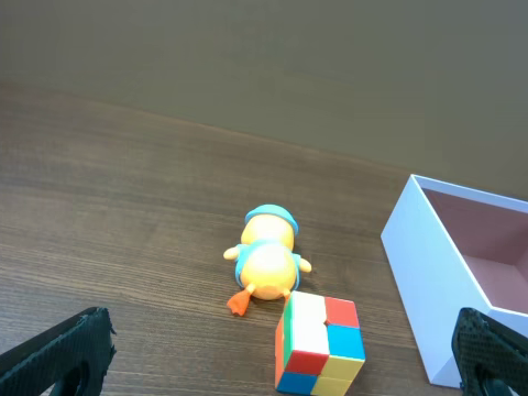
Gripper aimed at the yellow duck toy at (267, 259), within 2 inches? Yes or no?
No
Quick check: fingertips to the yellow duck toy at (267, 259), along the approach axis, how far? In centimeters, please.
17.4 centimeters
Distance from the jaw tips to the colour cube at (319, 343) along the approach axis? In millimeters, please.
95 millimeters
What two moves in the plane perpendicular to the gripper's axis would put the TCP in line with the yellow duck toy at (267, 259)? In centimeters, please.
Left by 1.4 centimeters, then down by 10.3 centimeters
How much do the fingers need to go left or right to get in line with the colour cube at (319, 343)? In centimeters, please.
Right by 2.3 centimeters
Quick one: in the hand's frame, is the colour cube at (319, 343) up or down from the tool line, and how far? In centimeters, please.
Down by 11.3 centimeters
